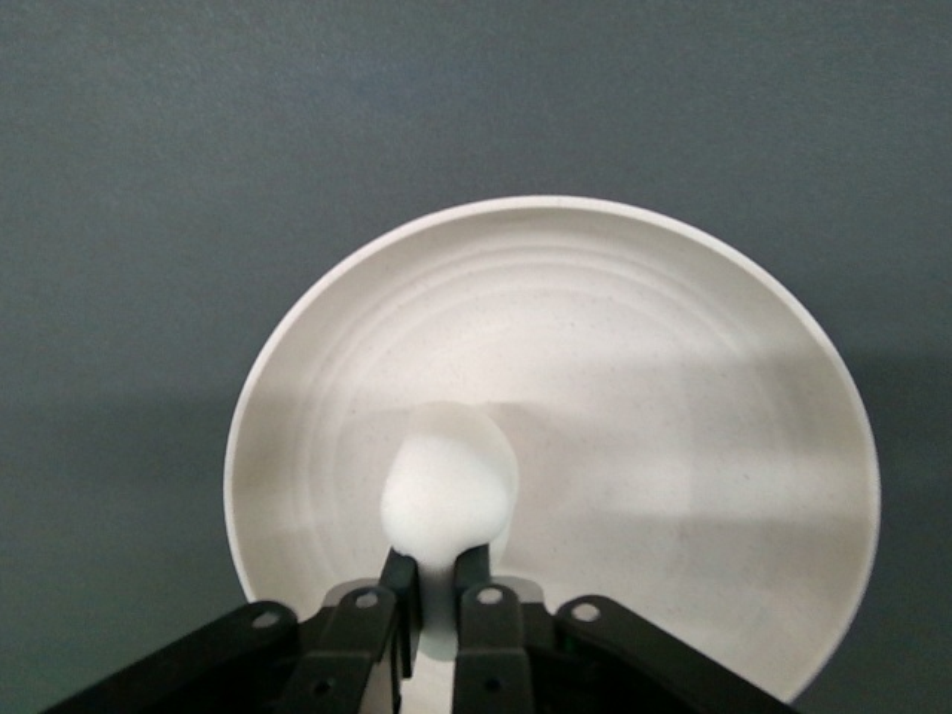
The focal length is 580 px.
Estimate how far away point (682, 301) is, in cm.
17.7
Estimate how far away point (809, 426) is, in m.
0.174
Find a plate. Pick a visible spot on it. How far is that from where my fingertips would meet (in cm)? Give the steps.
Where the fingertips would meet: pixel (444, 581), depth ≈ 16.4 cm
Plate: pixel (679, 412), depth ≈ 19.0 cm
Forward = object depth - fingertip depth = 19.0 - 16.4 = 2.6 cm
Right of the fingertips ≈ 7.6 cm
Down from the fingertips ≈ -4.6 cm
Distance = √(forward² + right² + down²) = √(2.6² + 7.6² + (-4.6)²) = 9.3 cm
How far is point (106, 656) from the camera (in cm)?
24.1
